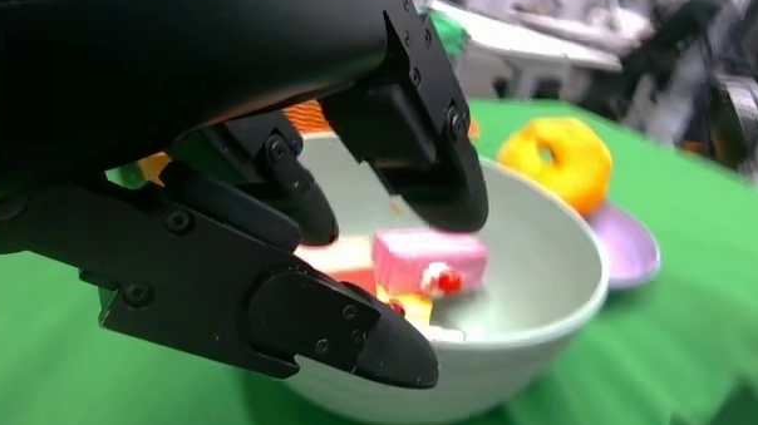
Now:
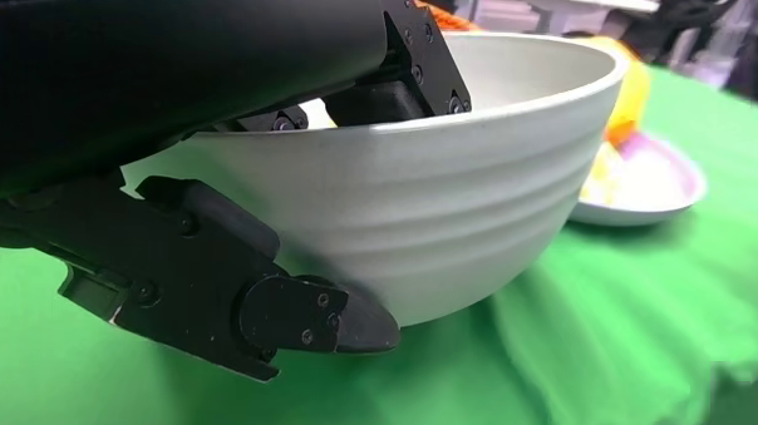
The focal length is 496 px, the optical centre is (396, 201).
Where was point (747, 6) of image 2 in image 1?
[698, 55]
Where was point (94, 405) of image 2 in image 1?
out of view
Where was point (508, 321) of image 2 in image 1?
hidden
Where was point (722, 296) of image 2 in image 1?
[677, 354]
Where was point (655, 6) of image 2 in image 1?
[616, 59]
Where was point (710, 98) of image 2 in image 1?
[667, 157]
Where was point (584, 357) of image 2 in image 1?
[568, 415]
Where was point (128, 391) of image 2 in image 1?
out of view
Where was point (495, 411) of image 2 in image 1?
out of view
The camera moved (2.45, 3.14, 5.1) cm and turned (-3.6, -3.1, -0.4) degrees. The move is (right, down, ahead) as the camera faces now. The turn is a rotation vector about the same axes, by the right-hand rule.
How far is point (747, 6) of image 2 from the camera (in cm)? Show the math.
In image 1: (698, 55)
Lens distortion: small
Without the rotation = (698, 55) rotated by (3.6, 3.1, 0.4) degrees = (744, 17)
Parallax in y = 17 - 6 = 11 px
Pixels from centre = 17 - 201 = -184 px
Depth = (focal length · move down - pixels from centre · move ahead) / parallax = (496 · 3.14 - (-184) · 5.1) / 11 = (1557.44 - (-938.4)) / 11 = 2495.84 / 11 = 226.9 cm
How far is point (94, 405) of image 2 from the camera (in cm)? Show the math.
In image 1: out of view, so can't triangulate
Depth by eye ≈ 15.8 cm
